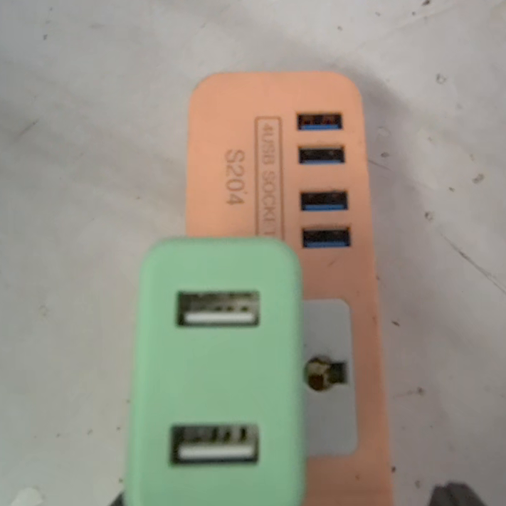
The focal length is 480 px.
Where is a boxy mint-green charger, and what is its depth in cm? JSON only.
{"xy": [215, 381], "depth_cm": 7.0}
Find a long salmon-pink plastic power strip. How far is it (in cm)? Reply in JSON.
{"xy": [215, 119], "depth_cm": 12.8}
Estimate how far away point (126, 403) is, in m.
0.140
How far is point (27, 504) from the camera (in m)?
0.132
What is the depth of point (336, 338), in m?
0.112
